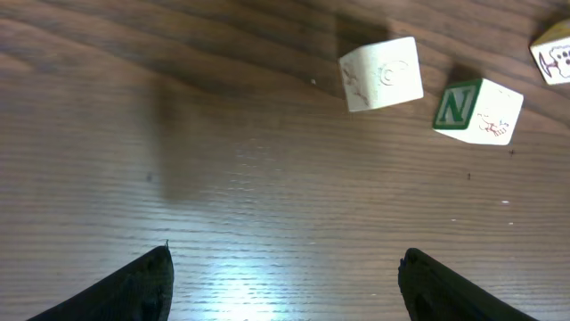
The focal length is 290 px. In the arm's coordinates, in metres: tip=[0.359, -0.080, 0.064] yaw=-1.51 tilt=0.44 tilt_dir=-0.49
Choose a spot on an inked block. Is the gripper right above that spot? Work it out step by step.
Inked block: pixel (550, 47)
Where the gripper would land: (255, 209)
Error right in the picture ≈ 0.186 m
Error up in the picture ≈ 0.100 m
Picture right, in the arm's axes = (cos(yaw), sin(yaw)) = (cos(-1.51), sin(-1.51)) = (0.061, -0.998)
Picture up, in the arm's axes = (-sin(yaw), cos(yaw)) = (0.998, 0.061)
Move = error right * picture right + error up * picture up = 0.186 * (0.061, -0.998) + 0.100 * (0.998, 0.061) = (0.111, -0.180) m
Target = tip + move = (0.359, -0.080) + (0.111, -0.180) = (0.470, -0.260) m
Distance to move = sqrt(0.111^2 + (-0.180)^2) = 0.211 m
Lined up (within 0.02 m)? 0.211 >= 0.02, so no
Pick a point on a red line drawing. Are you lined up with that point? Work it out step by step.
Red line drawing: pixel (353, 81)
Where the gripper would land: (255, 209)
Error right in the picture ≈ 0.050 m
Error up in the picture ≈ 0.071 m
Picture right, in the arm's axes = (cos(yaw), sin(yaw)) = (cos(-1.51), sin(-1.51)) = (0.061, -0.998)
Picture up, in the arm's axes = (-sin(yaw), cos(yaw)) = (0.998, 0.061)
Move = error right * picture right + error up * picture up = 0.050 * (0.061, -0.998) + 0.071 * (0.998, 0.061) = (0.074, -0.046) m
Target = tip + move = (0.359, -0.080) + (0.074, -0.046) = (0.433, -0.126) m
Distance to move = sqrt(0.074^2 + (-0.046)^2) = 0.087 m
Lined up (within 0.02 m)? 0.087 >= 0.02, so no
